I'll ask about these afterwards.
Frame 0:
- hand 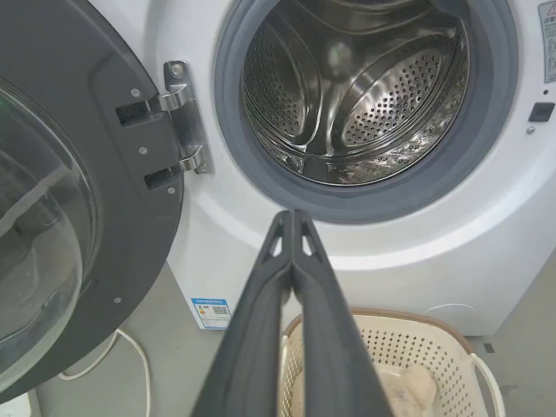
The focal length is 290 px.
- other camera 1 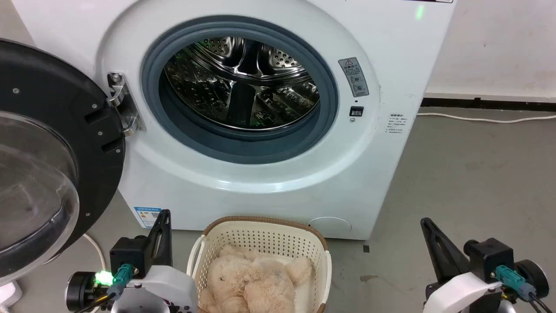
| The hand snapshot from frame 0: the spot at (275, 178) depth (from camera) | 0.404 m |
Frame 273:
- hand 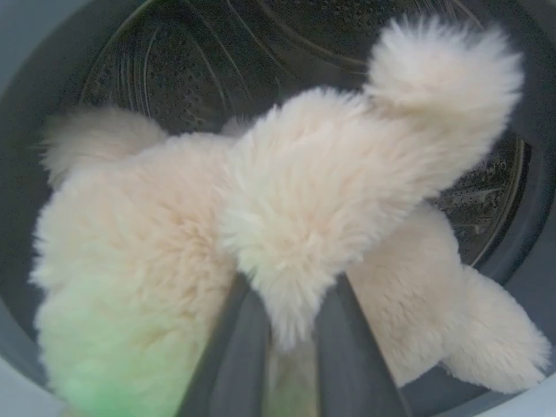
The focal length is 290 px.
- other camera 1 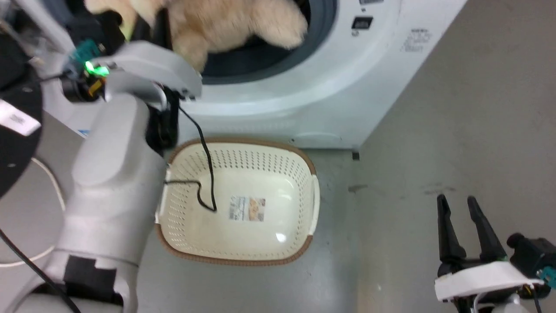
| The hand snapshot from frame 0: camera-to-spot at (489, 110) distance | 0.292 m |
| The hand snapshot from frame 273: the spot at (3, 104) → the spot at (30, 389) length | 0.183 m |
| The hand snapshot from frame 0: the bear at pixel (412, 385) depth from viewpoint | 0.454 m |
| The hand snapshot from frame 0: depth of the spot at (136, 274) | 0.363 m |
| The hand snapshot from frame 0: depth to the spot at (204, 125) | 0.356 m |
